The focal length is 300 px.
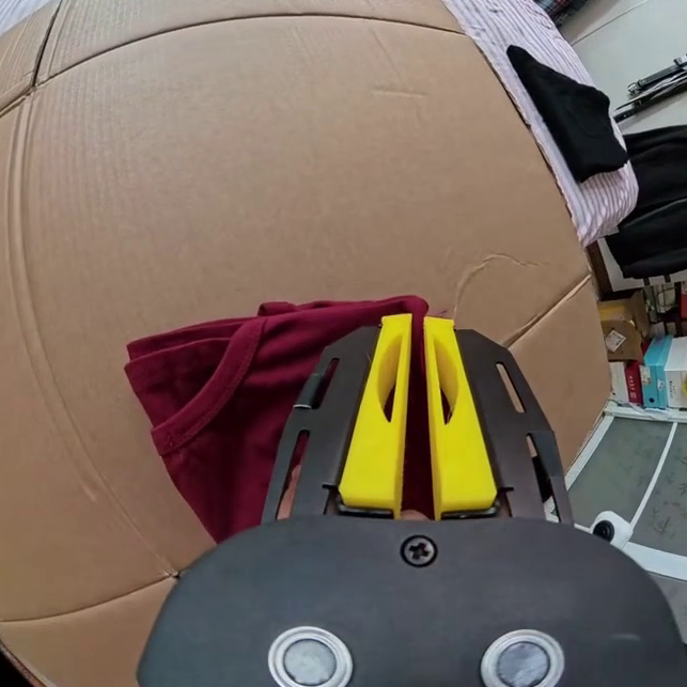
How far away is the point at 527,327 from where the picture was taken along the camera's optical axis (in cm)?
50.3

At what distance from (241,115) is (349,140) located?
0.169m

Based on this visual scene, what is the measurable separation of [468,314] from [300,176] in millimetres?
332

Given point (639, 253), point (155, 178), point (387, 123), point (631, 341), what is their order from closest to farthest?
point (155, 178), point (387, 123), point (639, 253), point (631, 341)

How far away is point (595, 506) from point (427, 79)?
9.446ft

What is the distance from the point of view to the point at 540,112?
61.6 cm

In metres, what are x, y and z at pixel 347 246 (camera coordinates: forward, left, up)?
(0.398, -0.003, 0.131)

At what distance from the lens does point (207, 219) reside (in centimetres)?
34.3

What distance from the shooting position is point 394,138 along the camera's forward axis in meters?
0.430

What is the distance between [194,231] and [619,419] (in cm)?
353.2

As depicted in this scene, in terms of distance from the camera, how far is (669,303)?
5.743 ft

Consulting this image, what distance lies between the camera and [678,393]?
1.517 m

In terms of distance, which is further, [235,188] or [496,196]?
[496,196]

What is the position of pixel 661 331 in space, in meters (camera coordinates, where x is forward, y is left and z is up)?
(1.923, -3.204, 0.049)

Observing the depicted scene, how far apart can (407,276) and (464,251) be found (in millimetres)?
126

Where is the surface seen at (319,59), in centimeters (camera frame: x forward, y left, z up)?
(39.0, 7.3, 49.1)

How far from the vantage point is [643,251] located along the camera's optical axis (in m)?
1.486

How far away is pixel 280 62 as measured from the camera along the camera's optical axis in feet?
1.209

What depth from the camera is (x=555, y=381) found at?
20.88 inches

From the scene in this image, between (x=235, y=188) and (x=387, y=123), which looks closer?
(x=235, y=188)

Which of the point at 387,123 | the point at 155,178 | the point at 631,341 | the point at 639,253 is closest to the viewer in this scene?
the point at 155,178

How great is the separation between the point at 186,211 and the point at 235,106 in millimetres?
180

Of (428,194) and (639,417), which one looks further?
(639,417)
